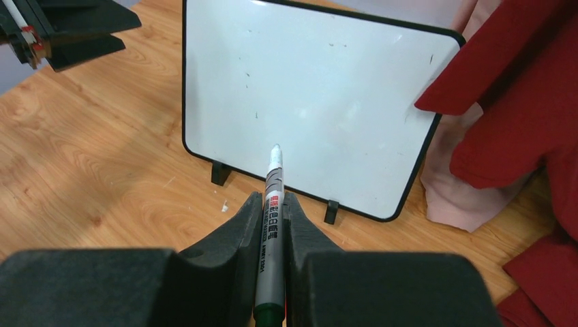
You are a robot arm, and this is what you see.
- Which of point column 390, row 153 or point column 478, row 58 is the shorter distance from the camera?
- Point column 478, row 58.
- Which of point column 124, row 195 or point column 227, row 91 is the shorter distance from the camera?
- Point column 227, row 91.
- Which of point column 532, row 30 or point column 76, row 219 is the shorter distance from the camera?
- Point column 532, row 30.
